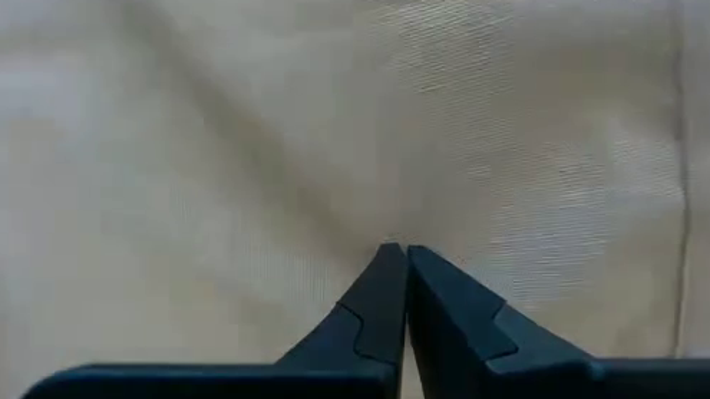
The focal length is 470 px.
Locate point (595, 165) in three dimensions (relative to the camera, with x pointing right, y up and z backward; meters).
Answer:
(0.052, 0.007, -0.098)

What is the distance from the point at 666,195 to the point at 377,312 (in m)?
0.069

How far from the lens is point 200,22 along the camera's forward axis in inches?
4.21

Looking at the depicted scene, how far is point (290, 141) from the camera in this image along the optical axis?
11.2 cm

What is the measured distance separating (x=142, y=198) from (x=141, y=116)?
0.072 feet

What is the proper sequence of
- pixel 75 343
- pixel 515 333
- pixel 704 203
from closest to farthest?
pixel 515 333, pixel 704 203, pixel 75 343

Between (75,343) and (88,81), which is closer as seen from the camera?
(88,81)

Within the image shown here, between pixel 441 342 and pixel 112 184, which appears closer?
pixel 441 342

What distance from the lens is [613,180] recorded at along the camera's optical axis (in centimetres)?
9.7

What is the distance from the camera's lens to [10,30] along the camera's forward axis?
4.75 inches

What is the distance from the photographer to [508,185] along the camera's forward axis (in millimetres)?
103

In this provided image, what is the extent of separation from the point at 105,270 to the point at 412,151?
0.094 m

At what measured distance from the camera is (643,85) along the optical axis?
0.092 meters

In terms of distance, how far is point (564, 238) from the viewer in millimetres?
101

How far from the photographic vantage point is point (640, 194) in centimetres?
9.6

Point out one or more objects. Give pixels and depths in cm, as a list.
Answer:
- cloth (398, 234): 11.4 cm
- hem (686, 149): 9.3 cm

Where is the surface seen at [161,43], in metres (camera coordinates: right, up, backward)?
(-0.046, 0.037, -0.113)

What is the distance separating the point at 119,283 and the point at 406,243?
0.083 m
